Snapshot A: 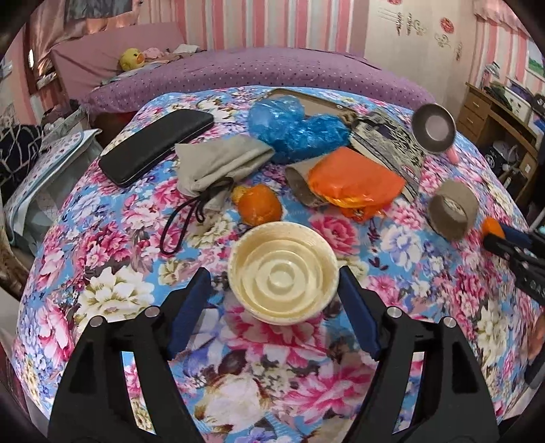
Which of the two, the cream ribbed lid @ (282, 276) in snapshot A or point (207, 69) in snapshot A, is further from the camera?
point (207, 69) in snapshot A
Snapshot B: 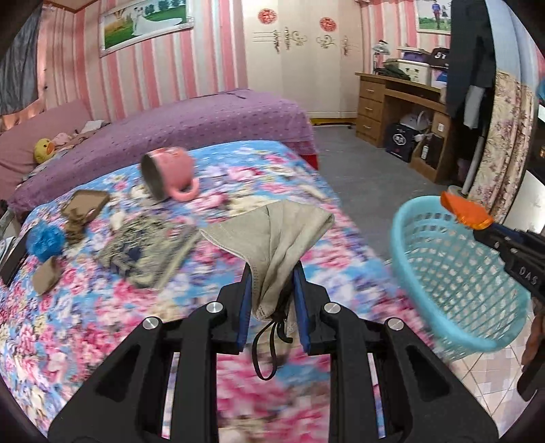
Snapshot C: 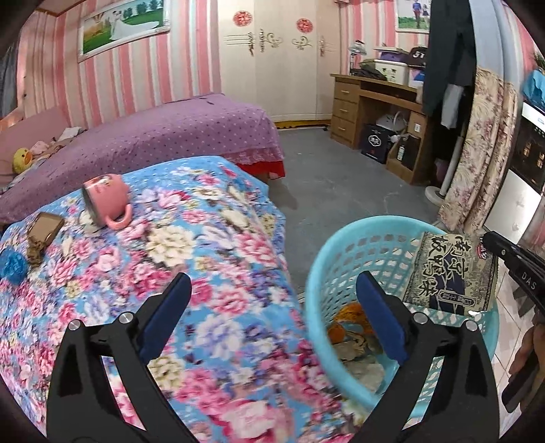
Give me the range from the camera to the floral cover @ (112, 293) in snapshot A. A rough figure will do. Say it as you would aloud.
ten centimetres
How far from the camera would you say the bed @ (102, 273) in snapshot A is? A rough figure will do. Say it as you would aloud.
eleven centimetres
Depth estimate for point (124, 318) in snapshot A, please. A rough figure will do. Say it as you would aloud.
nine centimetres
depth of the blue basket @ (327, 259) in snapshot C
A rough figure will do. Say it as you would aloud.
twenty-one centimetres
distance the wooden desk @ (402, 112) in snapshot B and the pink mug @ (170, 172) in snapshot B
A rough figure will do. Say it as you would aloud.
two hundred eighteen centimetres
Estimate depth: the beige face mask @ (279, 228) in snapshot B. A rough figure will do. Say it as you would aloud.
thirteen centimetres
